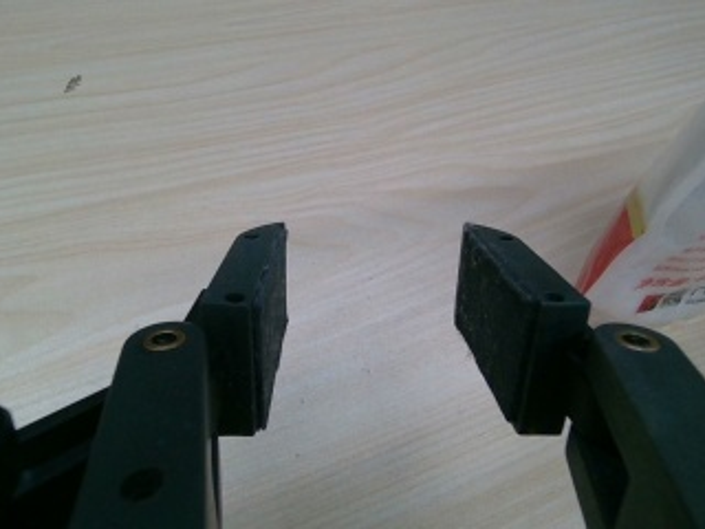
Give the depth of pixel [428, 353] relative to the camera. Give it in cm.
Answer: 16.8
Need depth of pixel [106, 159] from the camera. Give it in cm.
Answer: 21.0
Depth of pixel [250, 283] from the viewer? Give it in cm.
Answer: 8.4
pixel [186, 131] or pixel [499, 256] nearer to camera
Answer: pixel [499, 256]
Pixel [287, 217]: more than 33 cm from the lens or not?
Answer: No
